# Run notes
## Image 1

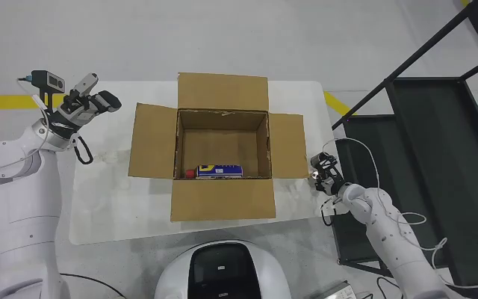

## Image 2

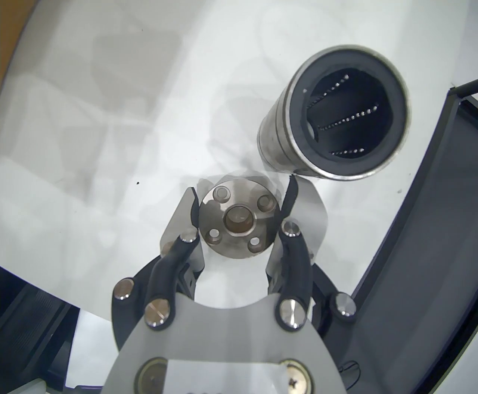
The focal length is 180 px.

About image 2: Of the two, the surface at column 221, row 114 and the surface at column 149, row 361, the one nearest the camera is the surface at column 149, row 361.
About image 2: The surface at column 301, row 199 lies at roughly 95 mm from the camera.
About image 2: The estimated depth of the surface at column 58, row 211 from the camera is 145 mm.
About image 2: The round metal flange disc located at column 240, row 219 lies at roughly 114 mm from the camera.
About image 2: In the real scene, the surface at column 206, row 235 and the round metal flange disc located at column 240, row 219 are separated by 24 mm, point to point.
